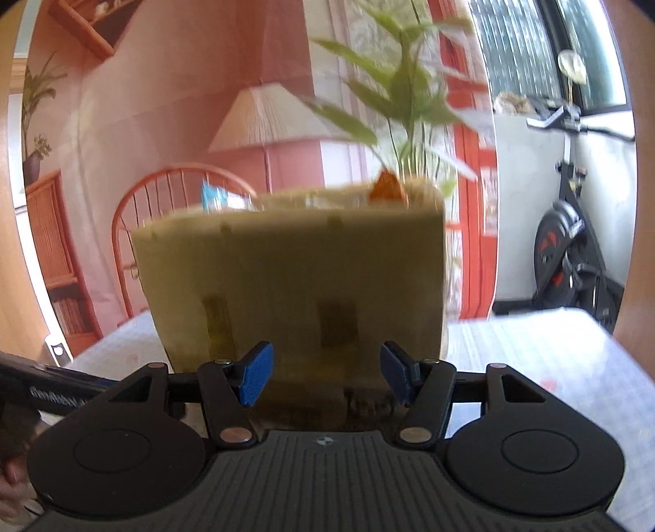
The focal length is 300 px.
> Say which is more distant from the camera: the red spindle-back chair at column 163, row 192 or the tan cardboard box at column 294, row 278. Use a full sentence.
Of the pair the red spindle-back chair at column 163, row 192 and the tan cardboard box at column 294, row 278, the one farther out is the red spindle-back chair.
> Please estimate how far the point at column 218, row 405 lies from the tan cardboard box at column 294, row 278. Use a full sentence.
The straight-line distance between the point at column 218, row 405 and the tan cardboard box at column 294, row 278 is 15.2 cm.
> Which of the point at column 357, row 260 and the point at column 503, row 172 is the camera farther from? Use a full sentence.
Out of the point at column 357, row 260 and the point at column 503, row 172, the one further from the camera is the point at column 503, row 172.
